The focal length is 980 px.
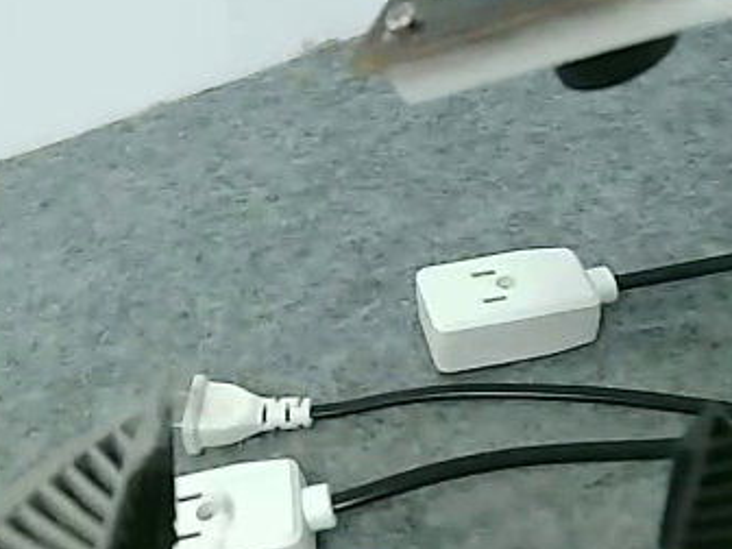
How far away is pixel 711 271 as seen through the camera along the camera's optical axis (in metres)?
0.311

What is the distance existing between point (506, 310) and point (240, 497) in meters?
0.092

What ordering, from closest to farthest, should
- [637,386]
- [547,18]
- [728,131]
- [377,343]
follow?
1. [547,18]
2. [637,386]
3. [377,343]
4. [728,131]

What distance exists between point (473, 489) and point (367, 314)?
0.079 metres

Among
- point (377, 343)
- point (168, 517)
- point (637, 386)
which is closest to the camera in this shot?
point (168, 517)

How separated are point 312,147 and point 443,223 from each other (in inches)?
3.24

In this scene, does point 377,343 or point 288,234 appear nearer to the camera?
point 377,343

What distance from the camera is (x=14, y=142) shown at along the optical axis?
0.462 meters

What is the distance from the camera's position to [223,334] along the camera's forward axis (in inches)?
13.19

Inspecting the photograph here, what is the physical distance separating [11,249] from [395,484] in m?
0.214

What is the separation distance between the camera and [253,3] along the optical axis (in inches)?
17.95

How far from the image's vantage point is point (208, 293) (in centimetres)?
35.3

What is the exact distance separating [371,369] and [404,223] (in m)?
0.072

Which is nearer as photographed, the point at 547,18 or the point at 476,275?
the point at 547,18

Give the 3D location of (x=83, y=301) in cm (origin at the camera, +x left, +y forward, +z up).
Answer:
(10.7, 36.5, -1.0)

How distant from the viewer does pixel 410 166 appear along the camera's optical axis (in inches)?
15.20

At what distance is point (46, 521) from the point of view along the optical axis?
0.094m

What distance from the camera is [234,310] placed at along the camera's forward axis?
344 mm

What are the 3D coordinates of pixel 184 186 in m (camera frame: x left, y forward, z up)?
(0.077, 0.409, 0.037)

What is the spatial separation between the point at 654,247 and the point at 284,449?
0.444ft

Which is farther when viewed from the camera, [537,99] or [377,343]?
[537,99]

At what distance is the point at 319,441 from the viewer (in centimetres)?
29.2

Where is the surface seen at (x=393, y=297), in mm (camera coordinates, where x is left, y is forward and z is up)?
(-9, 332, -8)
